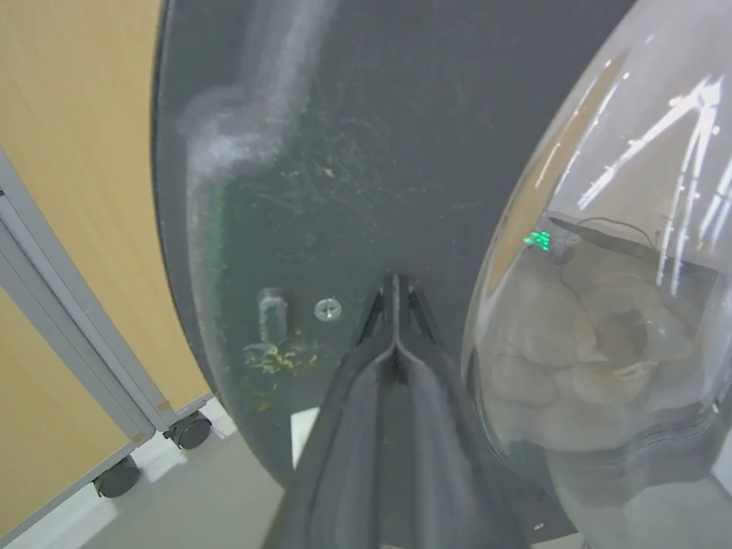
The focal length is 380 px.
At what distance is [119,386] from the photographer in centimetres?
46.1

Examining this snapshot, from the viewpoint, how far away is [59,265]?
0.428 metres

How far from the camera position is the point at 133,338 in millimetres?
439

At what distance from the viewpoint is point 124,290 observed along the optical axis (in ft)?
1.404

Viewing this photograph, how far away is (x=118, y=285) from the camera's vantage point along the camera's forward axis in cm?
42.6

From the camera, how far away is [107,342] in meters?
0.431

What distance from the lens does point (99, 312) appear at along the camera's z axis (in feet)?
1.375
